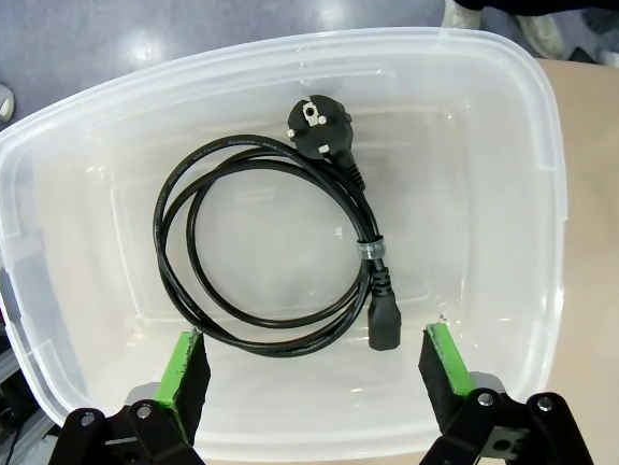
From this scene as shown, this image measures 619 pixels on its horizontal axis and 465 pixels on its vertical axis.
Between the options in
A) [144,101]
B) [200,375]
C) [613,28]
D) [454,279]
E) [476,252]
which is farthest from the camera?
[613,28]

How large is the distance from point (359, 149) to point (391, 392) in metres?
0.164

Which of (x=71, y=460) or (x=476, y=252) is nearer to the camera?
(x=71, y=460)

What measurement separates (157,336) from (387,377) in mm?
195

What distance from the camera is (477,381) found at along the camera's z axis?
0.339 ft

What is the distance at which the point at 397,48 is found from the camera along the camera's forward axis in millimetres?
154

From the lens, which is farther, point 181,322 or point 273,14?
point 273,14

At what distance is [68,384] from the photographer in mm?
234

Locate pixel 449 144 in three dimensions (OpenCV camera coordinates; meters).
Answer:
(0.097, -0.061, 0.253)

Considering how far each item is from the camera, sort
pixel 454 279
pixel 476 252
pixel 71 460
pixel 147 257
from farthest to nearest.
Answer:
pixel 147 257
pixel 454 279
pixel 476 252
pixel 71 460

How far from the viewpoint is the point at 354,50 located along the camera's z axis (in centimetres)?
15.6

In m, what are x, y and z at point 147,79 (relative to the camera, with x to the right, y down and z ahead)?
(-0.075, -0.071, 0.160)

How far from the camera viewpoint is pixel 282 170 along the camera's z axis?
24.9 centimetres

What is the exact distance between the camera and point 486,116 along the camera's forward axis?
20.3cm

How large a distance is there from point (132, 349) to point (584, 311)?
395 millimetres

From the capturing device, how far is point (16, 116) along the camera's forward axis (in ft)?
3.955

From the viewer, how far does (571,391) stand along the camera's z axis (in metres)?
0.294

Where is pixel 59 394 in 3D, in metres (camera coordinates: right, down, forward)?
(-0.181, 0.115, 0.223)

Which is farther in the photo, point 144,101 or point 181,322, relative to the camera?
point 181,322

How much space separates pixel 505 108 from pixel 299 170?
5.13 inches

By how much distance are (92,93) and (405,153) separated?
0.651 feet

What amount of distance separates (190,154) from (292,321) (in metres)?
0.138

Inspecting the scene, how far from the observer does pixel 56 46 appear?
113.3cm
